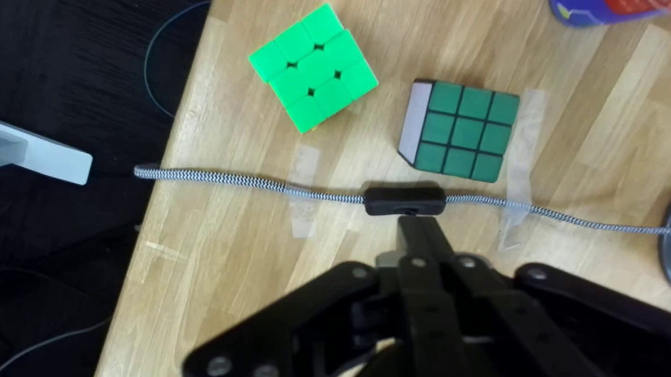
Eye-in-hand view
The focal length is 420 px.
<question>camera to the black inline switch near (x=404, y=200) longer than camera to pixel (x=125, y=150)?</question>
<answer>no</answer>
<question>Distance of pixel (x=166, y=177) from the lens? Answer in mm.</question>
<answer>approximately 313 mm</answer>
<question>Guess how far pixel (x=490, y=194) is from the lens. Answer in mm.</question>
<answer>approximately 328 mm</answer>
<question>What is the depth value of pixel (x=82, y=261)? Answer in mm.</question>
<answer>approximately 1078 mm</answer>
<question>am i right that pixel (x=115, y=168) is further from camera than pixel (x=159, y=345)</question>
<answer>yes</answer>
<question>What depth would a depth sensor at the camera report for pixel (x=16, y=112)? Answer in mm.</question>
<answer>approximately 1001 mm</answer>
